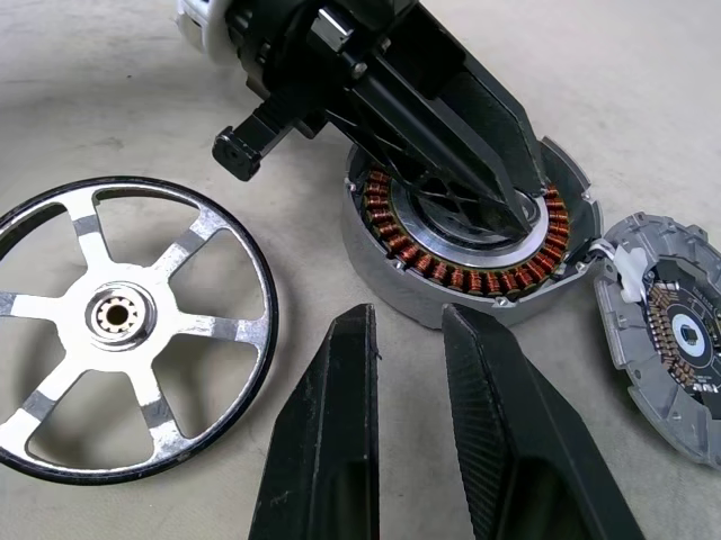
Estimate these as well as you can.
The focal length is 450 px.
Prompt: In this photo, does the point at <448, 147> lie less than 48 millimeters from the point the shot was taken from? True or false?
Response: false

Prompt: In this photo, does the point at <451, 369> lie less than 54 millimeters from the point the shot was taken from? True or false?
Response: false

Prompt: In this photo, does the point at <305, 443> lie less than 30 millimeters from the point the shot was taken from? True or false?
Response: false

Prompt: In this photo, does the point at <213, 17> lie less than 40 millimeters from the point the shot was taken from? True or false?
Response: false

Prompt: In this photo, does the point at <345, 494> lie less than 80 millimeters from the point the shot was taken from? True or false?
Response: true

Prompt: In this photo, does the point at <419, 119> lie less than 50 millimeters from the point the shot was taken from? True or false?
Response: false

